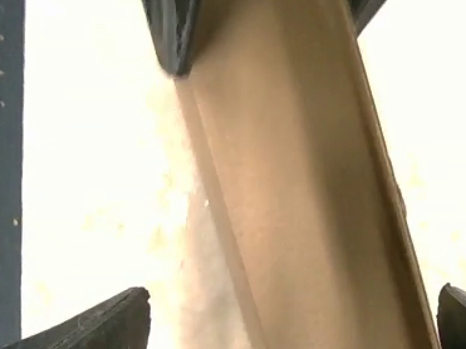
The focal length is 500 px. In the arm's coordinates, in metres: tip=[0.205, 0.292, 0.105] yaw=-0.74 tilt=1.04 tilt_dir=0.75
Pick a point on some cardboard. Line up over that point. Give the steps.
Cardboard: at (276, 101)
Going straight down, the gripper lands at: (291, 296)
Offset right in the picture ~ -0.008 m
Offset up in the picture ~ 0.053 m
Picture right, in the arm's axes = (cos(yaw), sin(yaw)) = (cos(-0.74), sin(-0.74)) = (0.738, -0.674)
Picture up, in the arm's axes = (-sin(yaw), cos(yaw)) = (0.674, 0.738)
Move = offset right * picture right + offset up * picture up = -0.008 * (0.738, -0.674) + 0.053 * (0.674, 0.738) = (0.030, 0.045) m
Goal = tip + move = (0.205, 0.292) + (0.030, 0.045) = (0.235, 0.337) m
Length of the move = sqrt(0.030**2 + 0.045**2) = 0.054 m
Lined up to begin with (within 0.02 m)? 0.054 >= 0.02, so no
